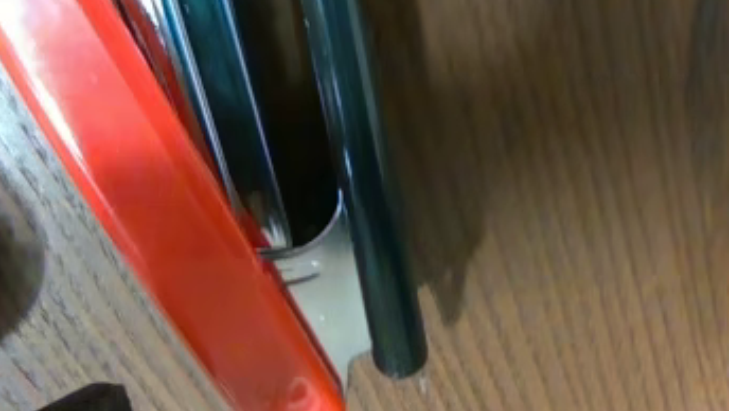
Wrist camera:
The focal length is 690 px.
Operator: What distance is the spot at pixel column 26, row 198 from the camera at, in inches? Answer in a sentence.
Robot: From where the picture was taken, the spot at pixel column 26, row 198 is about 4.2 in away.
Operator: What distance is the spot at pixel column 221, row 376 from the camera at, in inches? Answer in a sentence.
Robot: From where the picture was taken, the spot at pixel column 221, row 376 is about 3.8 in away.
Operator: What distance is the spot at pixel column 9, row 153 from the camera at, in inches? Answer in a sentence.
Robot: From where the picture was taken, the spot at pixel column 9, row 153 is about 4.0 in away.
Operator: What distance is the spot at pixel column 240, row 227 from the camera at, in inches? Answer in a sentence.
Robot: From where the picture was taken, the spot at pixel column 240, row 227 is about 3.5 in away.
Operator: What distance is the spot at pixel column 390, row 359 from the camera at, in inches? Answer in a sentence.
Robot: From where the picture was taken, the spot at pixel column 390, row 359 is about 4.0 in away.
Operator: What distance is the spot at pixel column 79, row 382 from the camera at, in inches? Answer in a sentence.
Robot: From where the picture was taken, the spot at pixel column 79, row 382 is about 4.8 in away.
